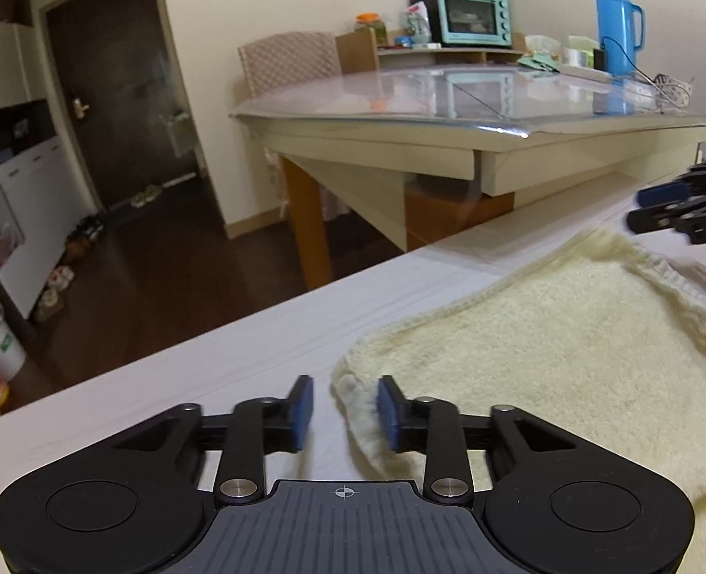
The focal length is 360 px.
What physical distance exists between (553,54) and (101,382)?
131.6cm

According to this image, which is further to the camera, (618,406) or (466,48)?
(466,48)

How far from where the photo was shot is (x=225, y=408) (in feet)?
0.616

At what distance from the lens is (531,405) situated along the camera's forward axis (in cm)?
16.1

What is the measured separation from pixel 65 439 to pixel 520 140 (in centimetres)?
41.1

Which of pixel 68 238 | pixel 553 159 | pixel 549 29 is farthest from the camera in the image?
pixel 68 238

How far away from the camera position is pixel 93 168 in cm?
237.8

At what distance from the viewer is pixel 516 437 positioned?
0.077 m

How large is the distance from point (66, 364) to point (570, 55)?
215.4 cm

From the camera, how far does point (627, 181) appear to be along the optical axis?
0.356 m

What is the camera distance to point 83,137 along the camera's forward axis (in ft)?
7.268

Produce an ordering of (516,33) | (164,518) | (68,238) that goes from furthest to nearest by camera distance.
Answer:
(68,238) > (516,33) > (164,518)

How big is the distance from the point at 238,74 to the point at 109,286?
1273 mm

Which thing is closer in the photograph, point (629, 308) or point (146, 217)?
point (629, 308)

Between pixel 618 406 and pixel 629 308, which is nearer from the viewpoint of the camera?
pixel 618 406

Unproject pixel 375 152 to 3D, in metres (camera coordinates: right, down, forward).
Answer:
(0.021, -0.124, 0.317)

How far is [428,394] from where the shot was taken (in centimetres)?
17.7

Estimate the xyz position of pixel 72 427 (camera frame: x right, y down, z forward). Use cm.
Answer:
(-19.3, 9.6, 17.8)

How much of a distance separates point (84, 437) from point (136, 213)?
111.78 inches

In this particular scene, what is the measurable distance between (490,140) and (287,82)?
1370 millimetres

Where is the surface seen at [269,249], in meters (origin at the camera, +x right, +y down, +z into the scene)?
(-0.385, -0.175, 1.641)

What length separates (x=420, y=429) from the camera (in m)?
0.096

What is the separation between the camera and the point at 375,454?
0.489 feet
